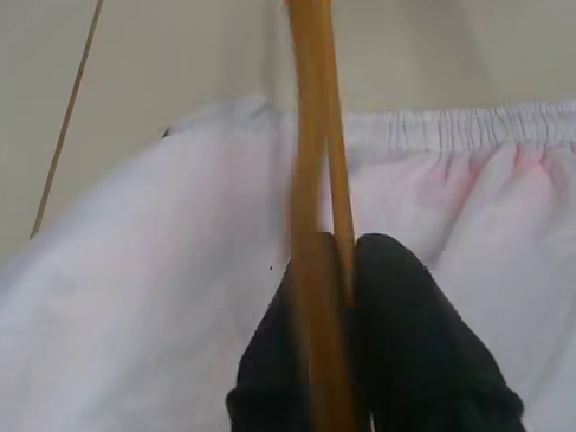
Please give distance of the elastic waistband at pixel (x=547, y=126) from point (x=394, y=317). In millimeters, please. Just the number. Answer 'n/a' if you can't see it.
197

